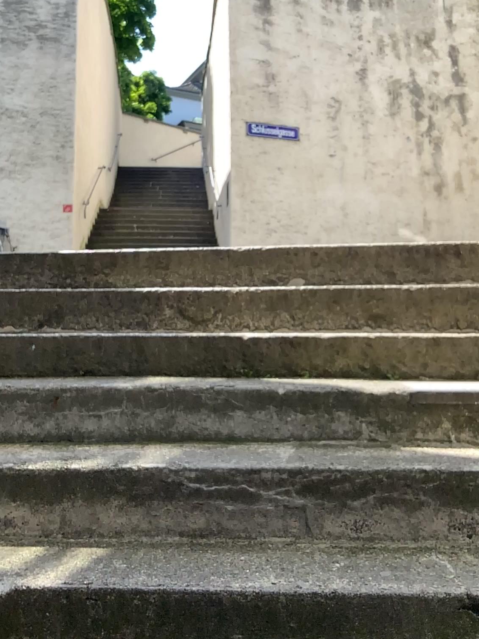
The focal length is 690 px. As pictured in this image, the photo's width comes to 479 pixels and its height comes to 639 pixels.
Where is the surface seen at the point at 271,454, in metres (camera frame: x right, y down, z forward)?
(0.08, 0.34, 1.77)

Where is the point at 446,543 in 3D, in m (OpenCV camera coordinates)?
(0.46, 0.50, 1.57)

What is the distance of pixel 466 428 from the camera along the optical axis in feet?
6.24

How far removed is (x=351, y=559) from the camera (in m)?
1.49

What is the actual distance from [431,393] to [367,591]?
28.5 inches

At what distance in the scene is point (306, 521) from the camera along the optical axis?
5.36 ft

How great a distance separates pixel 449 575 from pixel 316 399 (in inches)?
25.6

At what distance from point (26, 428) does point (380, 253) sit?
4.93 feet

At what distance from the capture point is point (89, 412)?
198cm

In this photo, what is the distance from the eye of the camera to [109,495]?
1676mm

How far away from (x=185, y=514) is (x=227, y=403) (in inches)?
16.0

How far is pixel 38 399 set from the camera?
6.57ft

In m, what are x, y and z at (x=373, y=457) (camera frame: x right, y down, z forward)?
(0.33, 0.34, 1.70)

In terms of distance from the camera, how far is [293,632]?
135 centimetres

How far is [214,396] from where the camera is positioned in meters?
1.98

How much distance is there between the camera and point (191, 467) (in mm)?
1670
